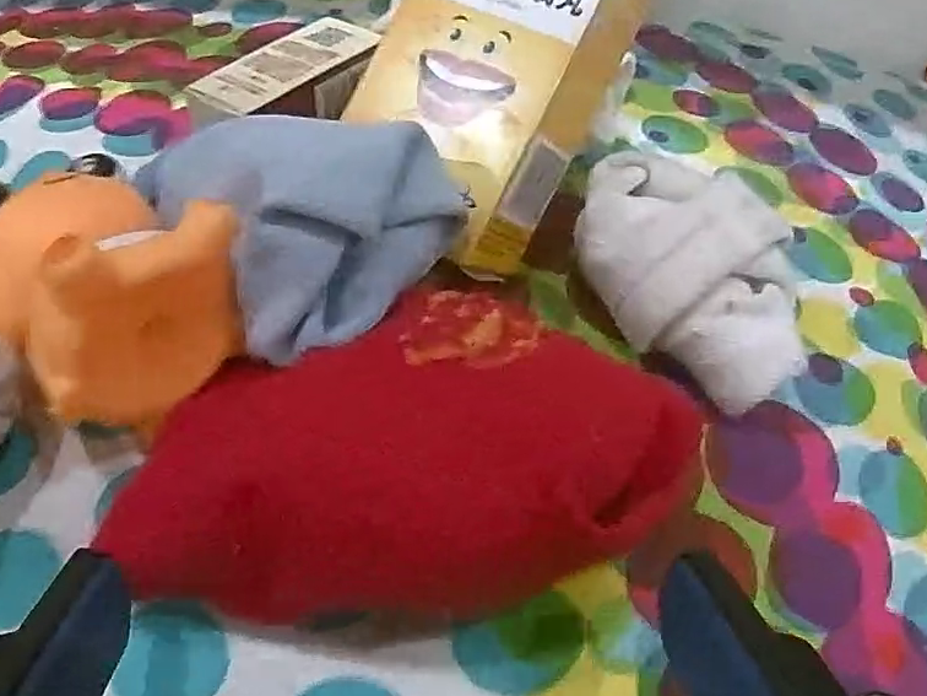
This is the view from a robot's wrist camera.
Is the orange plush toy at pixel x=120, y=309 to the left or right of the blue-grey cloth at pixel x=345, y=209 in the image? left
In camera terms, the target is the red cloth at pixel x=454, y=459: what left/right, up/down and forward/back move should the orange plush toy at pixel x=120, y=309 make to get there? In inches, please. 2.3 inches right / 1.0 inches down / 0.6 inches back
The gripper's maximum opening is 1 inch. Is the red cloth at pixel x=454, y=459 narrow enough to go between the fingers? no
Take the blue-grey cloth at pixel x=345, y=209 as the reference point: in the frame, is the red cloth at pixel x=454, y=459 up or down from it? down
